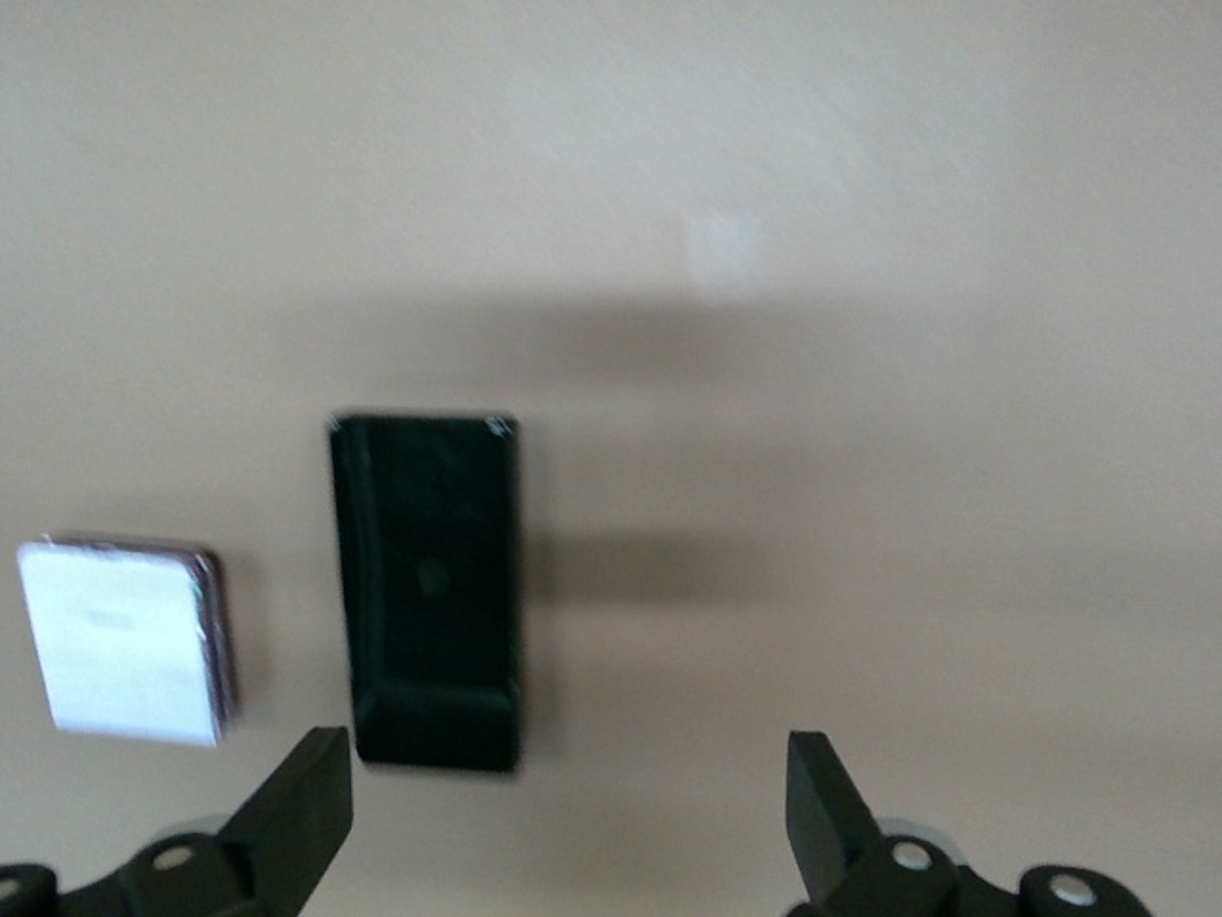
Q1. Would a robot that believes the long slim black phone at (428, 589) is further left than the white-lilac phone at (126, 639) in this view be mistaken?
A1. yes

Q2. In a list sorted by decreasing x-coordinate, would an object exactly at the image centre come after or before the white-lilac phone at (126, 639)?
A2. before

